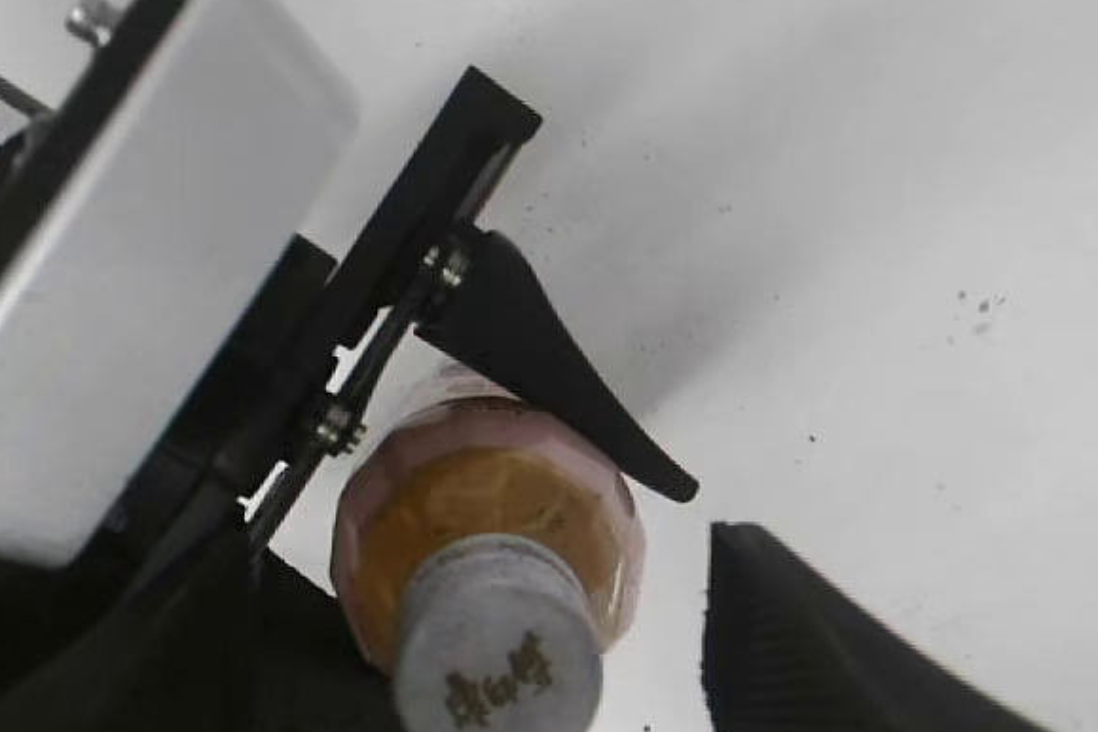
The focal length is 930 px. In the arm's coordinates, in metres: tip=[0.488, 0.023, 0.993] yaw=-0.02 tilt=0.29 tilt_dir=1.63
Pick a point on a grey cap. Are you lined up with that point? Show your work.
Grey cap: at (497, 674)
Spot straight below the gripper: (486, 602)
Offset right in the image: about 0.001 m
Offset up in the image: about -0.009 m
Image right, in the arm's axes = (cos(yaw), sin(yaw)) = (cos(-0.02), sin(-0.02)) = (1.000, -0.020)
Image up, in the arm's axes = (-sin(yaw), cos(yaw)) = (0.020, 1.000)
Move = offset right * image right + offset up * image up = 0.001 * (1.000, -0.020) + (-0.009) * (0.020, 1.000) = (0.001, -0.009) m
New position = tip + move = (0.488, 0.023) + (0.001, -0.009) = (0.489, 0.014) m
Length of the move = sqrt(0.001^2 + (-0.009)^2) = 0.009 m
Lined up (within 0.02 m)? 0.009 < 0.02, so yes
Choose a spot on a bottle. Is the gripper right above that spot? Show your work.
Bottle: at (488, 550)
Spot straight below the gripper: (486, 602)
Offset right in the image: about 0.000 m
Offset up in the image: about 0.004 m
Image right, in the arm's axes = (cos(yaw), sin(yaw)) = (cos(-0.02), sin(-0.02)) = (1.000, -0.020)
Image up, in the arm's axes = (-sin(yaw), cos(yaw)) = (0.020, 1.000)
Move = offset right * image right + offset up * image up = 0.000 * (1.000, -0.020) + 0.004 * (0.020, 1.000) = (0.000, 0.004) m
New position = tip + move = (0.488, 0.023) + (0.000, 0.004) = (0.488, 0.027) m
Length of the move = sqrt(0.000^2 + 0.004^2) = 0.004 m
Lined up (within 0.02 m)? 0.004 < 0.02, so yes
